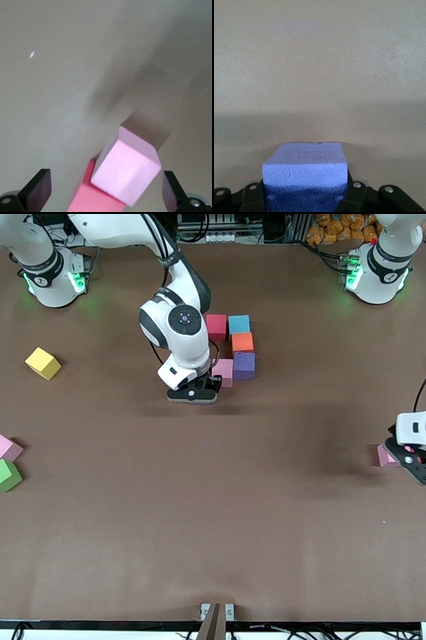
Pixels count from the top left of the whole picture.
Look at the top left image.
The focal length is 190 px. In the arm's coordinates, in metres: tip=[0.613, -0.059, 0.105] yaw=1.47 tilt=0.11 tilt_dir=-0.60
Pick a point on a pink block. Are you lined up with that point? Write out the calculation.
Pink block: pixel (127, 165)
Going straight down, the gripper lands at: (112, 155)
Gap right in the picture ≈ 0.017 m
Gap up in the picture ≈ -0.013 m
Picture right, in the arm's axes = (cos(yaw), sin(yaw)) = (cos(1.47), sin(1.47)) = (0.101, 0.995)
Picture up, in the arm's axes = (-sin(yaw), cos(yaw)) = (-0.995, 0.101)
Move = gap right · picture right + gap up · picture up = 0.017 · (0.101, 0.995) + (-0.013) · (-0.995, 0.101) = (0.015, 0.016) m
New position = tip + move = (0.613, -0.059) + (0.015, 0.016) = (0.628, -0.043) m
Distance to move = √(0.015² + 0.016²) = 0.022 m
Lined up (within 0.02 m)? 0.022 ≥ 0.02, so no
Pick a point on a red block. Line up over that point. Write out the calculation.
Red block: pixel (95, 205)
Going straight down, the gripper lands at: (112, 155)
Gap right in the picture ≈ -0.023 m
Gap up in the picture ≈ -0.066 m
Picture right, in the arm's axes = (cos(yaw), sin(yaw)) = (cos(1.47), sin(1.47)) = (0.101, 0.995)
Picture up, in the arm's axes = (-sin(yaw), cos(yaw)) = (-0.995, 0.101)
Move = gap right · picture right + gap up · picture up = -0.023 · (0.101, 0.995) + (-0.066) · (-0.995, 0.101) = (0.063, -0.030) m
New position = tip + move = (0.613, -0.059) + (0.063, -0.030) = (0.676, -0.089) m
Distance to move = √(0.063² + (-0.030)²) = 0.070 m
Lined up before moving (within 0.02 m)? 0.070 ≥ 0.02, so no
